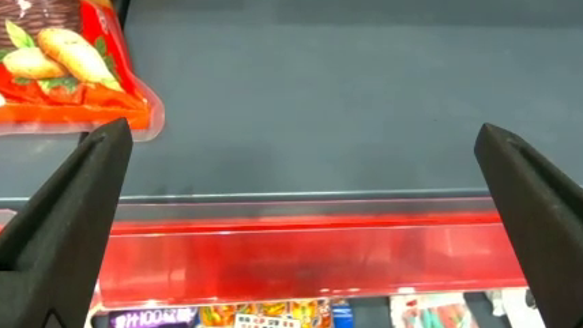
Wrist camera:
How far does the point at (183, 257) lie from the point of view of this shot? 180 millimeters from the camera.
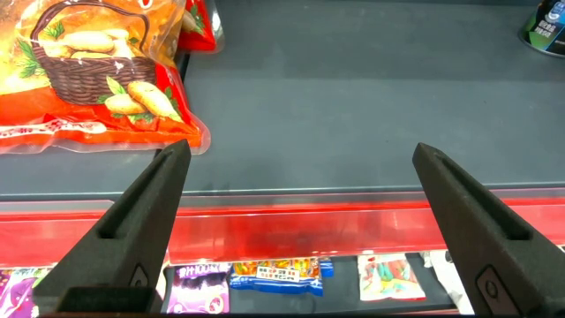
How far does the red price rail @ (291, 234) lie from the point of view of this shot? 185 millimeters from the camera.
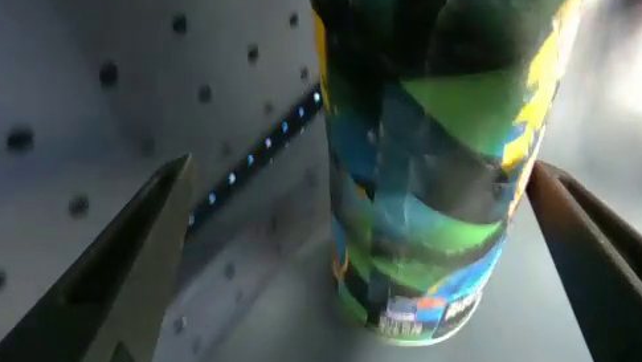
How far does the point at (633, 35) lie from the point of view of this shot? 318 millimeters from the camera.
